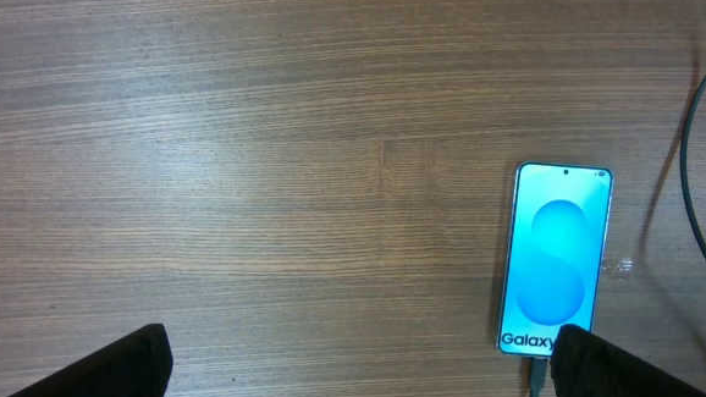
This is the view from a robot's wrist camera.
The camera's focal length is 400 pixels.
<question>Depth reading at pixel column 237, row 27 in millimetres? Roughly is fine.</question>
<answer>287</answer>
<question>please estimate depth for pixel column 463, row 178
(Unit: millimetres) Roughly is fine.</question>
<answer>291</answer>
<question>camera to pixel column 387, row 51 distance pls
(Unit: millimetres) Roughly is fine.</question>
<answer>285</answer>
